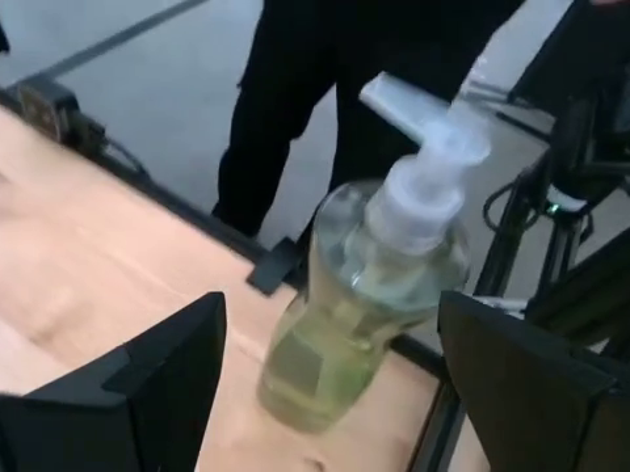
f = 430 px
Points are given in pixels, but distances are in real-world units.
I'm wondering how far pixel (466,341) is from pixel (541,37). A rough figure will do.
=> 2862 mm
How distant is pixel (471,450) from pixel (323,414)? A rough figure will do.
=> 124 mm
which is deeper pixel (471,450) or pixel (466,341)
=> pixel (471,450)
closest to cam between pixel (323,414) and pixel (541,37)?
=> pixel (323,414)
Let me know the depth of pixel (538,169). A rough figure will do.
=> 450 mm
